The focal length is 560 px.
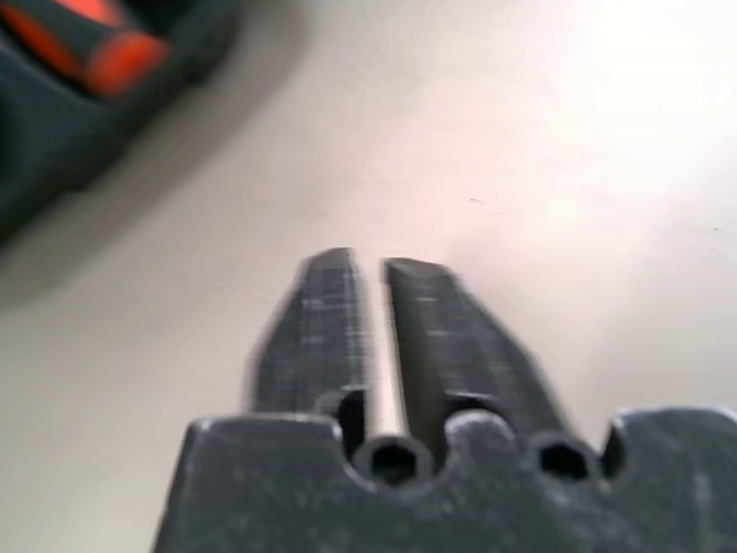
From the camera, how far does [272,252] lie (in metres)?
0.156

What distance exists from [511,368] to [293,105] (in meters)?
0.125

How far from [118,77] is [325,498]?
13.1cm

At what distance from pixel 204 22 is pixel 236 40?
2.9cm

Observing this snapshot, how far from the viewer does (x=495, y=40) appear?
18.3cm

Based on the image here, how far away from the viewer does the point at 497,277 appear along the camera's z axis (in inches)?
6.22

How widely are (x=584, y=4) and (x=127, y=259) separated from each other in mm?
168

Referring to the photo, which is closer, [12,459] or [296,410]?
[296,410]

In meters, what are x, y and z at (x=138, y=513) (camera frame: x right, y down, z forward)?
(-0.056, 0.058, 0.137)

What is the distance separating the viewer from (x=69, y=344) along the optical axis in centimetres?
14.6

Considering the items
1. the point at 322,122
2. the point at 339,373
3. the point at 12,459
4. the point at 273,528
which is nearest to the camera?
the point at 273,528

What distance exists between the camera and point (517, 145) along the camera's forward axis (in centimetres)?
17.2

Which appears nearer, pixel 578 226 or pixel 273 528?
pixel 273 528

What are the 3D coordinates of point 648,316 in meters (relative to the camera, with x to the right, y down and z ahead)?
(0.074, 0.010, 0.156)

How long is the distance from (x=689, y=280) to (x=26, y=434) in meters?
0.180

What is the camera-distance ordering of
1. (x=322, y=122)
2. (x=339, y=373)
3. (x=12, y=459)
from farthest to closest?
(x=322, y=122), (x=12, y=459), (x=339, y=373)

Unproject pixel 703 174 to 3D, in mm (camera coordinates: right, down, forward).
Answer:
(99, -31, 172)

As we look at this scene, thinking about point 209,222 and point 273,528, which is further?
point 209,222

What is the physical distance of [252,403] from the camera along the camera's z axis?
0.212 ft

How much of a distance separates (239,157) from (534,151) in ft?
0.288

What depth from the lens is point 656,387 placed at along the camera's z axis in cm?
15.0

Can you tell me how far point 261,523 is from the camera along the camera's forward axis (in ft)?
0.150

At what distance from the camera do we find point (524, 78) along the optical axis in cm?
17.9
